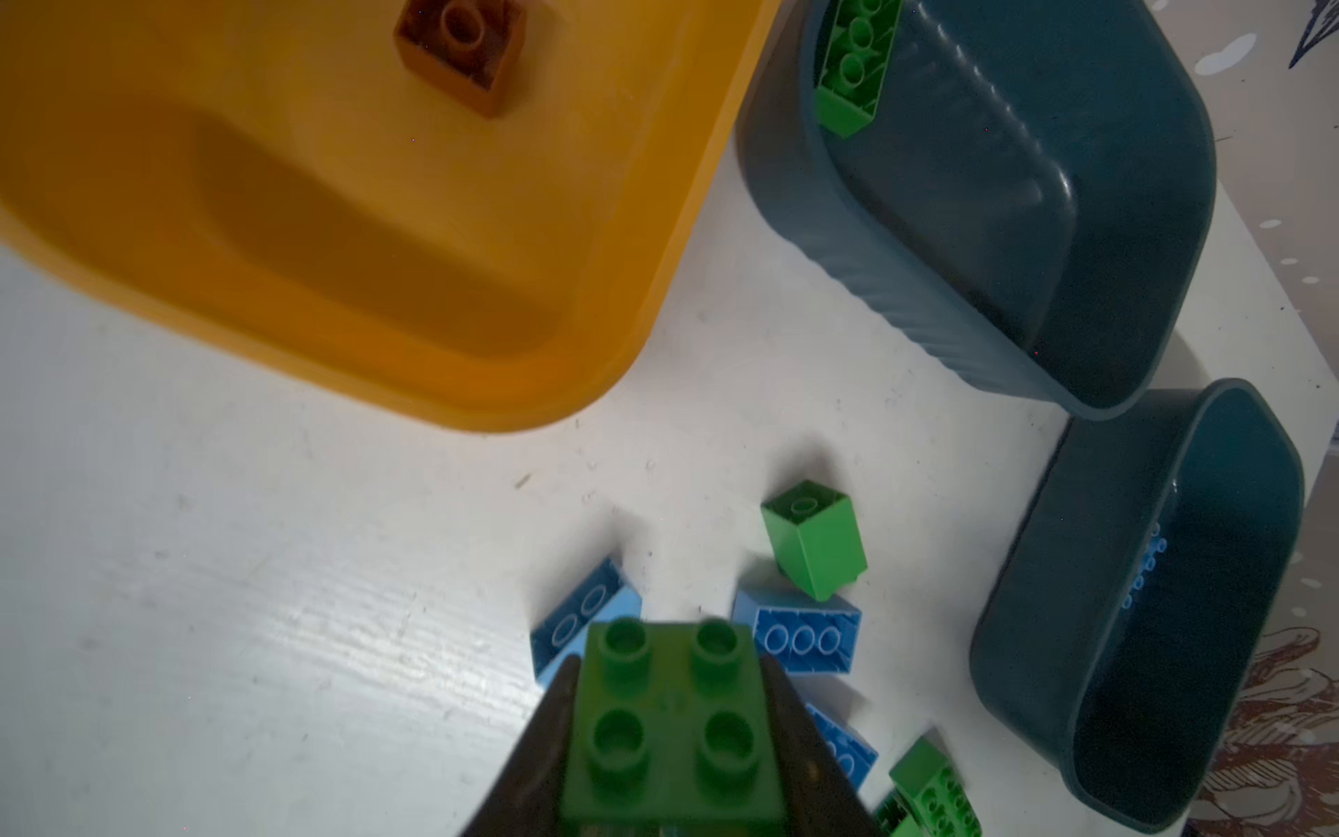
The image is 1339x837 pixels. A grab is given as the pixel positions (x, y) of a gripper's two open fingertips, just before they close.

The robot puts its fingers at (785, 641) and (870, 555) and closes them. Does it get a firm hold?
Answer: No

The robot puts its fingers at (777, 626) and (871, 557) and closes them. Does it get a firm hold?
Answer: No

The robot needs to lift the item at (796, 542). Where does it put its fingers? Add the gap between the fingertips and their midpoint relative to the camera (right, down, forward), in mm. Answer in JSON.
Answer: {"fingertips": [[752, 606], [854, 466]], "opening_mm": 87, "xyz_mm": [72, 61, 244]}

